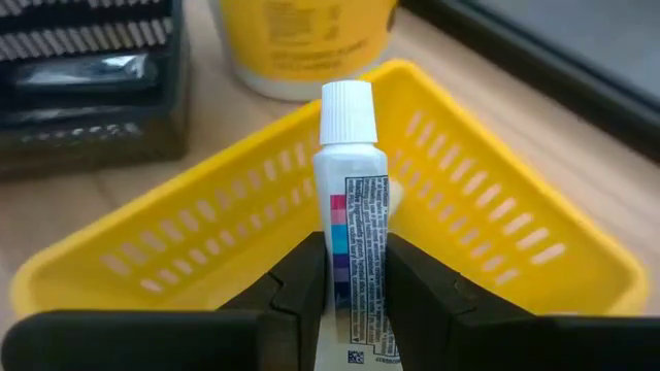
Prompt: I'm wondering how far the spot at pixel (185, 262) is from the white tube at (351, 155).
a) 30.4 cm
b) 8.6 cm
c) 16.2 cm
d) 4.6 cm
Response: b

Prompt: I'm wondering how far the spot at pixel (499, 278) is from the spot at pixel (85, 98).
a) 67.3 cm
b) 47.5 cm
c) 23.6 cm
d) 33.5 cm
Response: c

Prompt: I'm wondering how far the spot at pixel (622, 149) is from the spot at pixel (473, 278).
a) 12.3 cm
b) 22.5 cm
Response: a

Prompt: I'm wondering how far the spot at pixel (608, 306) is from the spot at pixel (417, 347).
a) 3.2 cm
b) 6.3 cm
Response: b

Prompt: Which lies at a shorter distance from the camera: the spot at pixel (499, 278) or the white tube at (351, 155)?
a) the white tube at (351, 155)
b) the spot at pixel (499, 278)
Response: a

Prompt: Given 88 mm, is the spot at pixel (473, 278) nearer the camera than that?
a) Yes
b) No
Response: b

